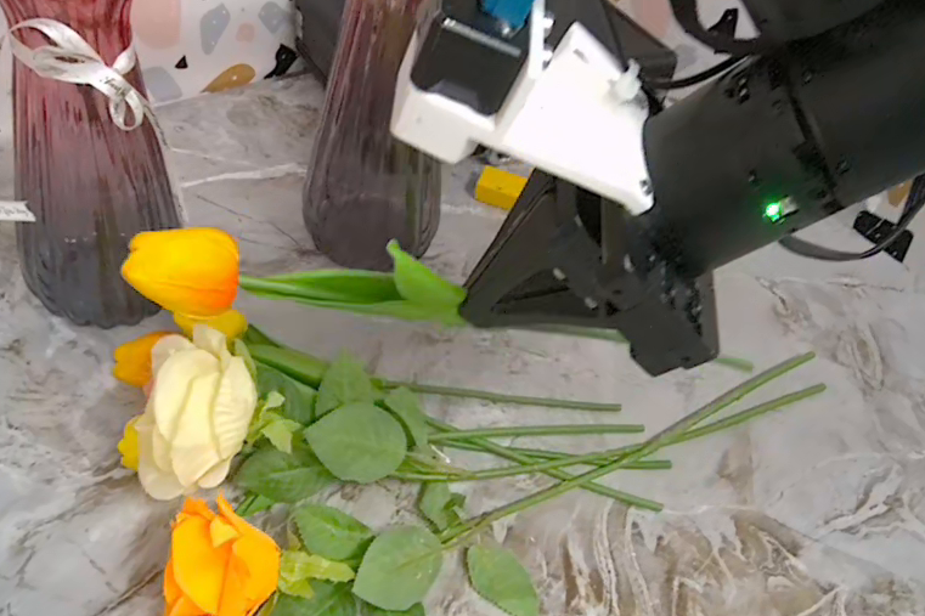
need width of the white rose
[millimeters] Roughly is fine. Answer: Close to 50 millimeters.
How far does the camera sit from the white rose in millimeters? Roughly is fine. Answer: Roughly 402 millimeters from the viewpoint.
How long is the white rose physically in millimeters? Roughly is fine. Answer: About 83 millimeters.
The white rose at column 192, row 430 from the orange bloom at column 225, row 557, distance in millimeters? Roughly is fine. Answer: approx 60 millimeters
